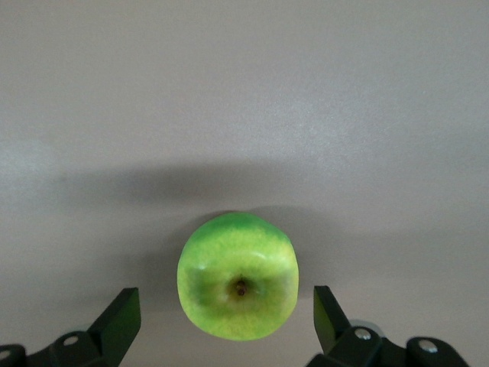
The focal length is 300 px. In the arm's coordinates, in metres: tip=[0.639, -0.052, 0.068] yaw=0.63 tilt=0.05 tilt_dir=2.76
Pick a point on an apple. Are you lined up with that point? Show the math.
Apple: at (238, 264)
Spot straight below the gripper: (228, 285)
Error right in the image ~ 0.006 m
Error up in the image ~ 0.013 m
Image right, in the arm's axes = (cos(yaw), sin(yaw)) = (cos(0.63), sin(0.63)) = (0.808, 0.589)
Image up, in the arm's axes = (-sin(yaw), cos(yaw)) = (-0.589, 0.808)
Move = error right * image right + error up * image up = 0.006 * (0.808, 0.589) + 0.013 * (-0.589, 0.808) = (-0.003, 0.014) m
New position = tip + move = (0.639, -0.052) + (-0.003, 0.014) = (0.636, -0.038) m
Length of the move = sqrt((-0.003)**2 + 0.014**2) = 0.014 m
Lined up (within 0.02 m)? 0.014 < 0.02, so yes
